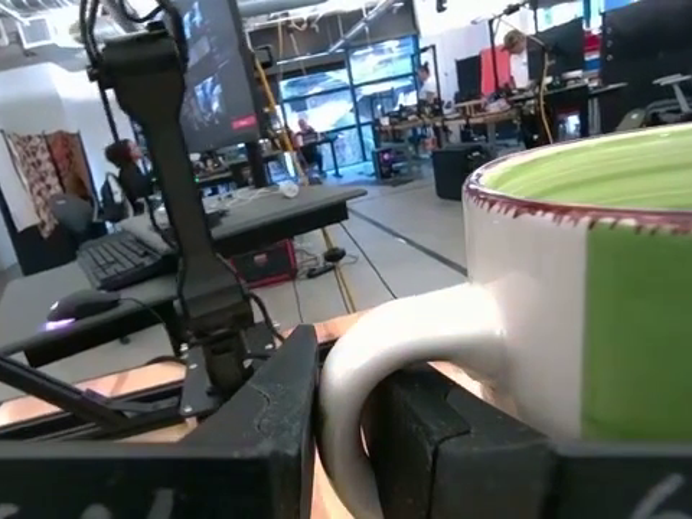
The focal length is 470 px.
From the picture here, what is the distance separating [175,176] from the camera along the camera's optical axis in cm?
47.5

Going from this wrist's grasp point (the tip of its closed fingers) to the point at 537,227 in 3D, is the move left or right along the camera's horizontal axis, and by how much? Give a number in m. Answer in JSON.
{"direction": "right", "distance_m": 0.028}

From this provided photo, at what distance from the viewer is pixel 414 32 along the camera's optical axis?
5.705 metres

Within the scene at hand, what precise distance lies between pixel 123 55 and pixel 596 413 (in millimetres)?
487

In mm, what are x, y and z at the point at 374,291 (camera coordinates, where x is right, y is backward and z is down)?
(174, -3103, 214)

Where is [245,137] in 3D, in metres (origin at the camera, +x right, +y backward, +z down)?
(-0.204, -0.925, -0.246)

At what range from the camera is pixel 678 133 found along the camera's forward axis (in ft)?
0.390

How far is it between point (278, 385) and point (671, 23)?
234.66 inches

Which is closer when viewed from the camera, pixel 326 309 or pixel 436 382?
pixel 436 382

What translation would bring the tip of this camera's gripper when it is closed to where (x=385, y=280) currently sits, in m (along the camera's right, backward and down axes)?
(0.262, -3.140, 0.125)

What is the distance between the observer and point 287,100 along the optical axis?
18.868ft

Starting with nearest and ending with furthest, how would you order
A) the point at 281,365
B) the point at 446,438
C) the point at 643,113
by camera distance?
1. the point at 446,438
2. the point at 281,365
3. the point at 643,113

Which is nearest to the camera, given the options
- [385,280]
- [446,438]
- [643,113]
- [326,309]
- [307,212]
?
[446,438]

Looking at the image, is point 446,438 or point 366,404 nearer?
point 446,438

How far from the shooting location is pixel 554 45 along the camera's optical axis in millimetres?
4484

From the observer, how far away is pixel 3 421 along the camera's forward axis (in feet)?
1.940

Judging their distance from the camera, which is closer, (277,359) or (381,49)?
(277,359)

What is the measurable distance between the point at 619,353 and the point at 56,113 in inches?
259.00

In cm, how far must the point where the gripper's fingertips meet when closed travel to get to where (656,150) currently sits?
8.9

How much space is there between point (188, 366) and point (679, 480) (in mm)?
647

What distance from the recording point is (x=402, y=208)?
16.808ft

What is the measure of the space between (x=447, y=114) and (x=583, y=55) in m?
1.456

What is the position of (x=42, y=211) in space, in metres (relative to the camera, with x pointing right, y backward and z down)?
(-3.025, -4.331, -0.484)

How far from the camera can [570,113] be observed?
4520 mm

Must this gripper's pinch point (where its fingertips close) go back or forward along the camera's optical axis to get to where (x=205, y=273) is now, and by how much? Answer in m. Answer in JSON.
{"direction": "forward", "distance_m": 0.396}

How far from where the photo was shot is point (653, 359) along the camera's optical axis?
0.204 feet

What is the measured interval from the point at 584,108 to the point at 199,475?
520.4 centimetres
